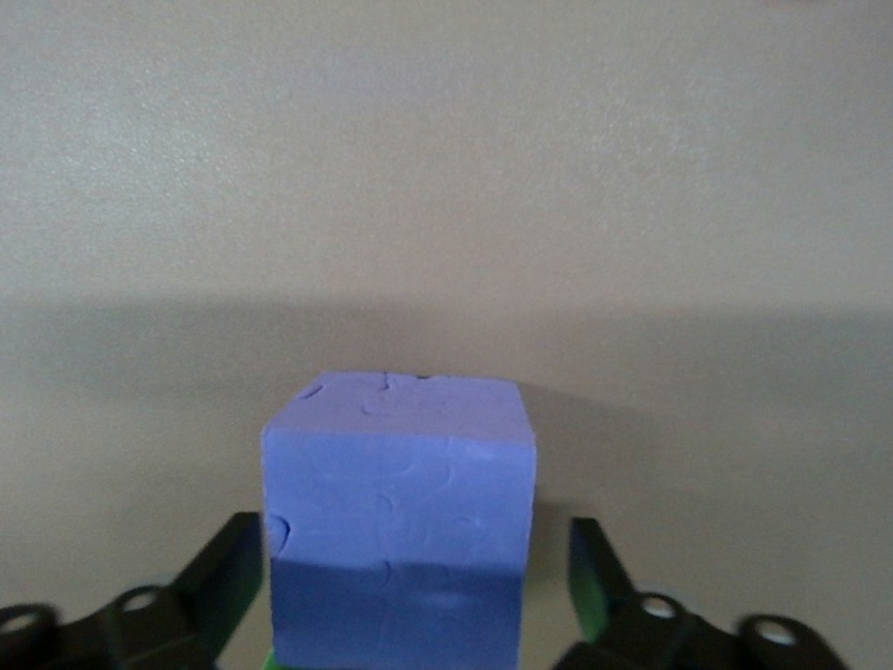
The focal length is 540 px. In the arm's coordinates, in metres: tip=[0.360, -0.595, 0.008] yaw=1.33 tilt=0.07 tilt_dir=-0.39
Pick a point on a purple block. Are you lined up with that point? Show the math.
Purple block: pixel (399, 517)
Going straight down, the gripper lands at: (416, 545)
Error right in the picture: about 0.000 m
Error up in the picture: about 0.031 m
Picture right, in the arm's axes = (cos(yaw), sin(yaw)) = (cos(1.33), sin(1.33)) = (0.238, 0.971)
Picture up, in the arm's axes = (-sin(yaw), cos(yaw)) = (-0.971, 0.238)
Move = error right * picture right + error up * picture up = 0.000 * (0.238, 0.971) + 0.031 * (-0.971, 0.238) = (-0.030, 0.007) m
Goal = tip + move = (0.360, -0.595) + (-0.030, 0.007) = (0.330, -0.588) m
Length of the move = sqrt((-0.030)^2 + 0.007^2) = 0.031 m
Lined up (within 0.02 m)? 0.031 >= 0.02, so no
